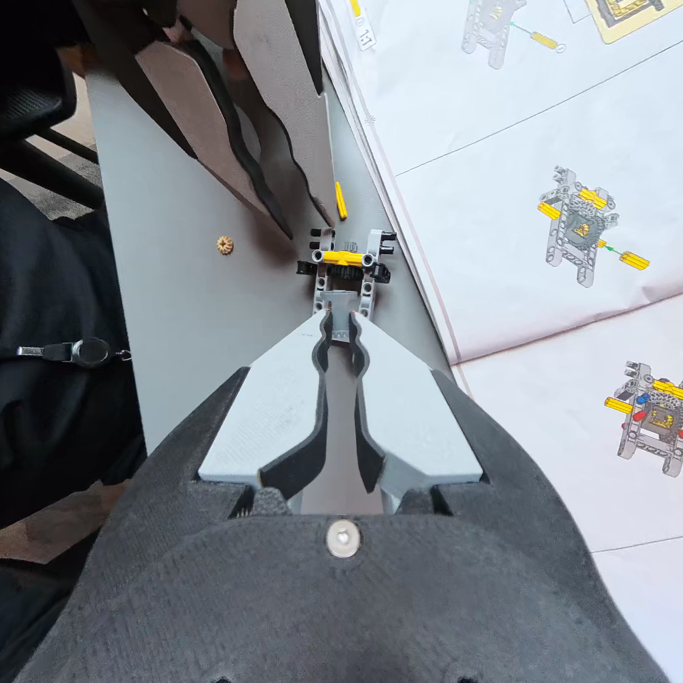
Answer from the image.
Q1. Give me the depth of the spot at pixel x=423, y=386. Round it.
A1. 3 inches

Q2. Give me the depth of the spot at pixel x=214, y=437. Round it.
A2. 3 inches

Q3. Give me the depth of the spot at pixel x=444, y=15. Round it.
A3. 7 inches

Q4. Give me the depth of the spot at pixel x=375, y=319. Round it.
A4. 8 inches

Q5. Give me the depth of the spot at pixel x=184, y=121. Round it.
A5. 5 inches

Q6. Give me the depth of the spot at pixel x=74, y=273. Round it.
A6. 12 inches

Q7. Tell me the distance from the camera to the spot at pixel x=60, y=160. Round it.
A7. 43 inches

